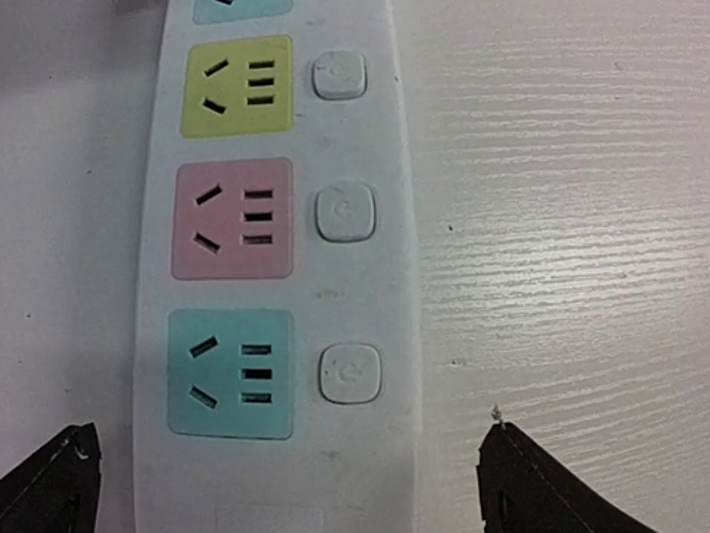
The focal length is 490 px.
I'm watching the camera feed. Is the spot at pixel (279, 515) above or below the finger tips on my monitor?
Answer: below
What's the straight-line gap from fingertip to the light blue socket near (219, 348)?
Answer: approximately 39 mm
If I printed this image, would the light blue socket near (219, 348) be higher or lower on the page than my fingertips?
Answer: higher
